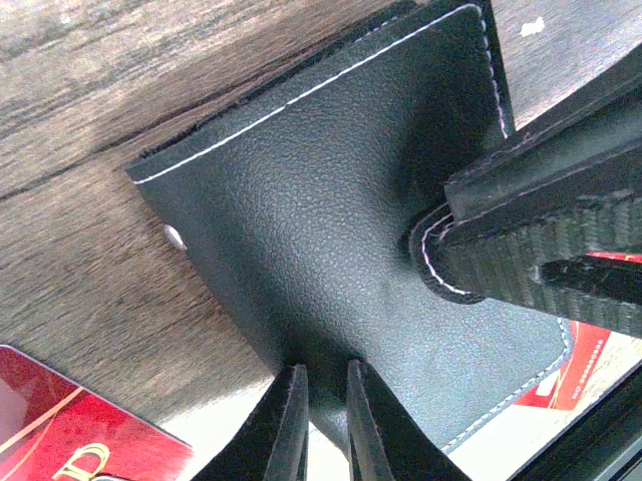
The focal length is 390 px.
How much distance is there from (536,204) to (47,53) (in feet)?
0.284

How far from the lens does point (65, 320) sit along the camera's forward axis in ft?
0.265

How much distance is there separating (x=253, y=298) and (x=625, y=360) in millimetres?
179

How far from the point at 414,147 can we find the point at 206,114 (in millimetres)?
44

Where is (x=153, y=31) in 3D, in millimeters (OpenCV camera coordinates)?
(-33, -40, 74)

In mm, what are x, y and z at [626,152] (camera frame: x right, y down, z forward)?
(41, -12, 53)

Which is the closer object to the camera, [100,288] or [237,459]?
[237,459]

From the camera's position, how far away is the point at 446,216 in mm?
84

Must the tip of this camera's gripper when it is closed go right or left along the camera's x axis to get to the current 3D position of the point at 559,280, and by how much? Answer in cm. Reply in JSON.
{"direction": "right", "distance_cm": 4.0}

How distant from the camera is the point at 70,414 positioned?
0.281ft

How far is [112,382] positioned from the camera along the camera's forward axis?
88 millimetres

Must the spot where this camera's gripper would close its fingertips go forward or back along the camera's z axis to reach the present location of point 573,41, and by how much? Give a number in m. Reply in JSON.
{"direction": "forward", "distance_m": 0.019}

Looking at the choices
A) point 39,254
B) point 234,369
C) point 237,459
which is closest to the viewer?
point 237,459

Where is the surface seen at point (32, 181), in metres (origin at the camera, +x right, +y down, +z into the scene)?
(-0.055, -0.012, 0.073)

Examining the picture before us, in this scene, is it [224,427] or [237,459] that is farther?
[224,427]

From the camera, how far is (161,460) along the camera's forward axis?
97mm

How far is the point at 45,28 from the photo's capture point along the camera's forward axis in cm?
6.8

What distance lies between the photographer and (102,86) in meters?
0.073

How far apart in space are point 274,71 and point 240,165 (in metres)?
0.027

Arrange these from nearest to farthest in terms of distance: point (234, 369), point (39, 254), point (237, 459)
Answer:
point (237, 459)
point (39, 254)
point (234, 369)

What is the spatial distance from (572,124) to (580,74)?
0.077 m

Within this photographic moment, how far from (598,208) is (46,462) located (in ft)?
0.383

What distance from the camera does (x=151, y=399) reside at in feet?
0.303

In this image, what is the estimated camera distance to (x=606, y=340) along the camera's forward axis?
0.162 meters

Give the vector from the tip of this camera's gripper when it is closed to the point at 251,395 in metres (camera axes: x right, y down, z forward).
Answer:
(-0.020, 0.005, 0.008)

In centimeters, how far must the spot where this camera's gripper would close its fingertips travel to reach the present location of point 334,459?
4.0
